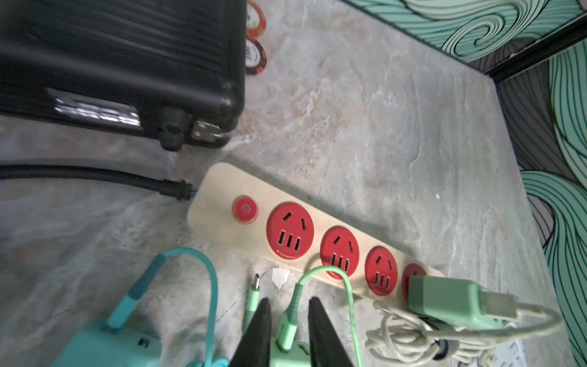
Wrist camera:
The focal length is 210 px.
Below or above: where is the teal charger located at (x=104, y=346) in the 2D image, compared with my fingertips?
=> The teal charger located at (x=104, y=346) appears below the fingertips in the 2D image.
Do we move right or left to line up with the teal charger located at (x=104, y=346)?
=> The teal charger located at (x=104, y=346)? left.
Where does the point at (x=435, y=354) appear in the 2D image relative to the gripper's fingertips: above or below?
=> The point at (x=435, y=354) appears below the gripper's fingertips in the 2D image.
